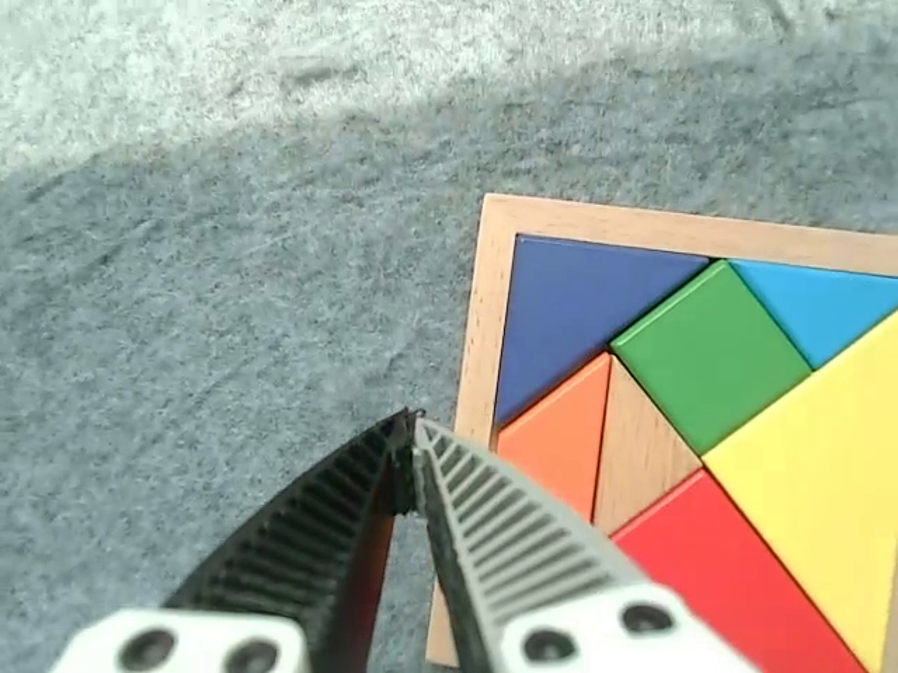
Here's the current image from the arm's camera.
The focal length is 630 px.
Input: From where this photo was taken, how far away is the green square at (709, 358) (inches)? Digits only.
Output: 6.1
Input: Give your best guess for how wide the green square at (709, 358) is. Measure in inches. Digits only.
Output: 1.4
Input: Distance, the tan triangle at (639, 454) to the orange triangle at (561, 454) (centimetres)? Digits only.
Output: 1.9
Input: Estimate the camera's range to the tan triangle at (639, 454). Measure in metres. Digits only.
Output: 0.157
